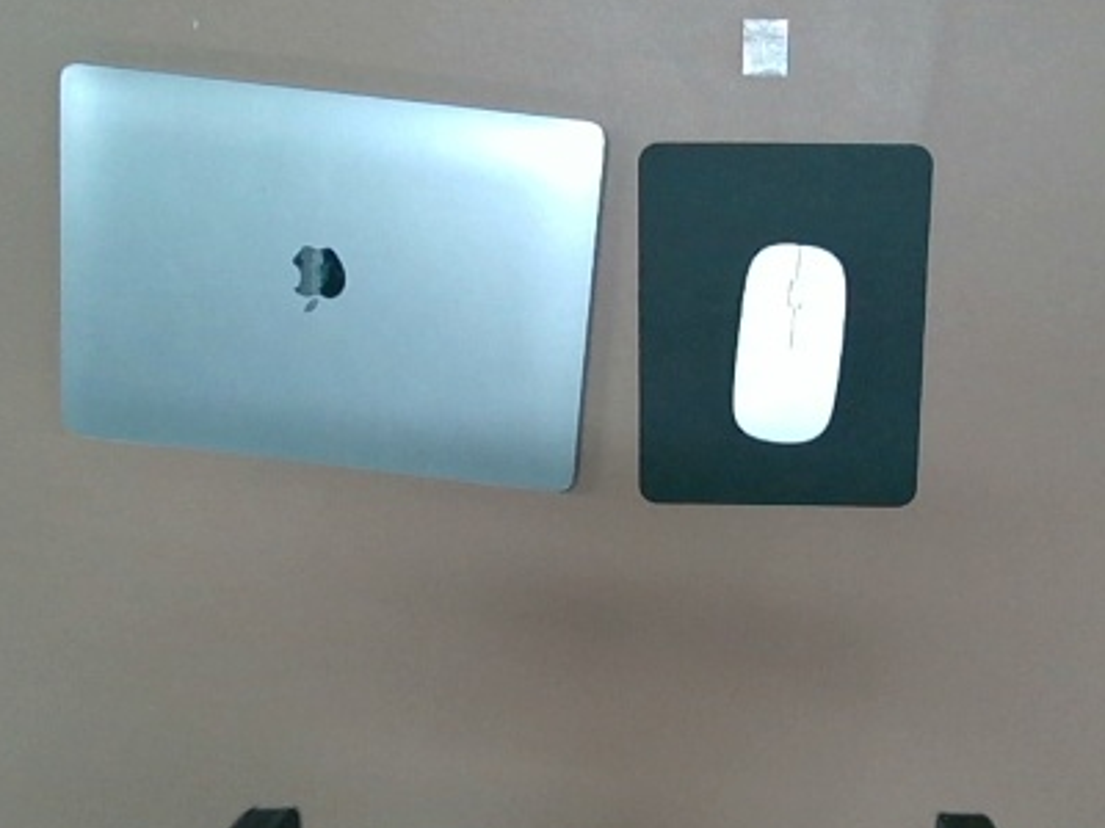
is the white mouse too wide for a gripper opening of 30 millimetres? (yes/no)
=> Yes.
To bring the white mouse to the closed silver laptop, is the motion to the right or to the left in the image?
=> Left.
